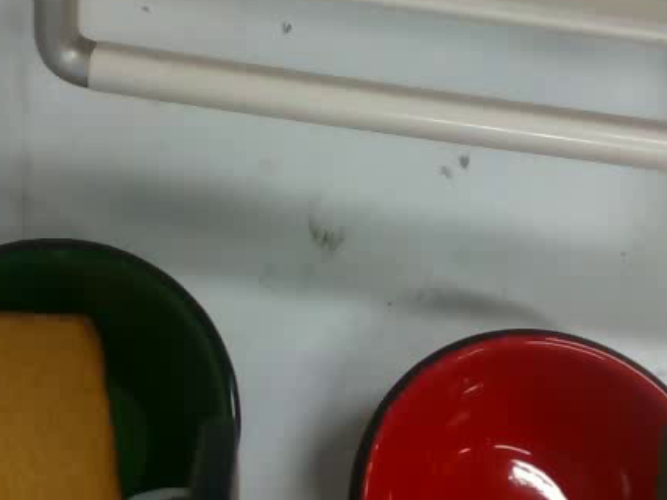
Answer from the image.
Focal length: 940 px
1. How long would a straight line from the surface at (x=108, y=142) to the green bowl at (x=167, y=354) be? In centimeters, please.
About 13.2cm.
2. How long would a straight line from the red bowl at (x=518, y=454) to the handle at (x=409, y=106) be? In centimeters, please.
About 17.8cm.
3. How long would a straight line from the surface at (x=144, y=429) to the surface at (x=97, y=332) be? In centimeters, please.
About 4.9cm.
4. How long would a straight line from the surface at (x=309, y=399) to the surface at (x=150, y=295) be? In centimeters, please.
About 9.7cm.
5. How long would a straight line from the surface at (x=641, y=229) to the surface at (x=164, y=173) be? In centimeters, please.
About 24.8cm.
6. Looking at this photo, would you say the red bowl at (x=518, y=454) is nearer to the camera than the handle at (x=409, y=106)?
Nope.
